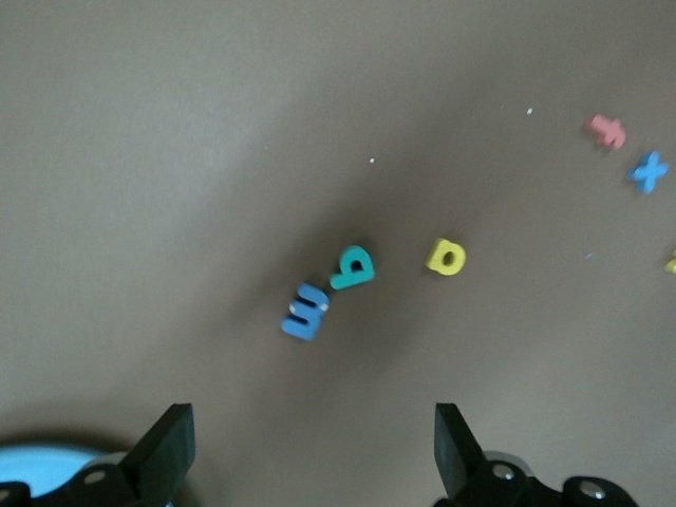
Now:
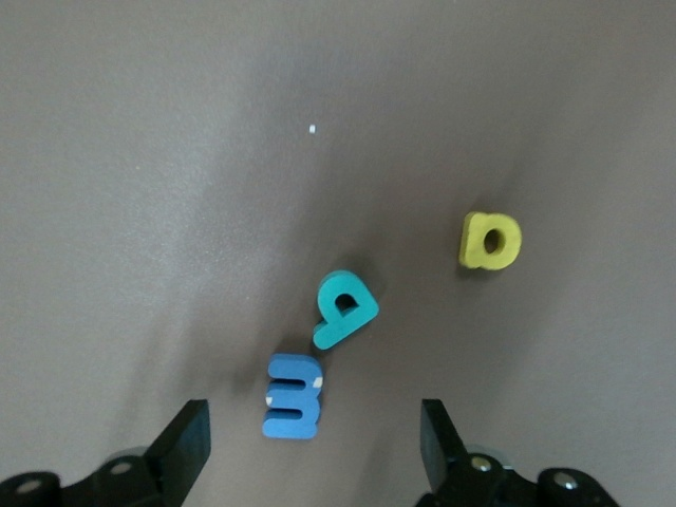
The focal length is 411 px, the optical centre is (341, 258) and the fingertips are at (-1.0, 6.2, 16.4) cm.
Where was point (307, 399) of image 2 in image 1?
[314, 315]
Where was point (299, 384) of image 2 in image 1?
[311, 305]
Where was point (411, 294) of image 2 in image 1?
[393, 273]
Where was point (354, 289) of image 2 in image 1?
[363, 260]
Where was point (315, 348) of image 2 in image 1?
[329, 286]
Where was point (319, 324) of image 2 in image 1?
[337, 274]
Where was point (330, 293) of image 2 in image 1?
[349, 257]
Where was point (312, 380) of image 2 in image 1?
[320, 305]
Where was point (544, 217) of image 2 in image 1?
[481, 253]
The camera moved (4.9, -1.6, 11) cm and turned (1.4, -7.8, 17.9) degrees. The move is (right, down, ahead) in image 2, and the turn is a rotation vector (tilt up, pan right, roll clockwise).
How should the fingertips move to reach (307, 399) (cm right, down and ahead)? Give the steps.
Match in image 1: (314, 315)
Lens distortion: small
Without the rotation = (314, 315) rotated by (-1.4, 7.8, -17.9) degrees = (390, 322)
Parallax in x = 390 - 307 = 83 px
Pixels from centre = 390 - 341 = 49 px
Depth = (focal length × move right - pixels from centre × move ahead) / parallax = (411 × 4.9 - 49 × 11) / 83 = (2013.9 - 539) / 83 = 1474.9 / 83 = 17.8 cm
Right of the camera = (x - centre x) × depth / focal length = (307 - 341) × 17.8 / 411 = -1.5 cm
Down from the camera = (y - centre y) × depth / focal length = (399 - 258) × 17.8 / 411 = 6.1 cm
From the fingertips = (right, down, depth) - fingertips = (-1.5, 6.1, 17.8) - (-1.0, 6.2, 16.4) = (-0.5, -0.1, 1.4) cm
Between the fingers? maybe
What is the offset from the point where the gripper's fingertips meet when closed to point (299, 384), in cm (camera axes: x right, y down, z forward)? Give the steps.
Match in image 1: (311, 305)
Lens distortion: small
Without the rotation = (311, 305) rotated by (-1.4, 7.8, -17.9) degrees = (384, 313)
Parallax in x = 384 - 299 = 85 px
Pixels from centre = 384 - 341 = 43 px
Depth = (focal length × move right - pixels from centre × move ahead) / parallax = (411 × 4.9 - 43 × 11) / 85 = (2013.9 - 473) / 85 = 1540.9 / 85 = 18.1 cm
Right of the camera = (x - centre x) × depth / focal length = (299 - 341) × 18.1 / 411 = -1.8 cm
Down from the camera = (y - centre y) × depth / focal length = (384 - 258) × 18.1 / 411 = 5.5 cm
From the fingertips = (right, down, depth) - fingertips = (-1.8, 5.5, 18.1) - (-1.0, 6.2, 16.4) = (-0.8, -0.7, 1.7) cm
Between the fingers? no
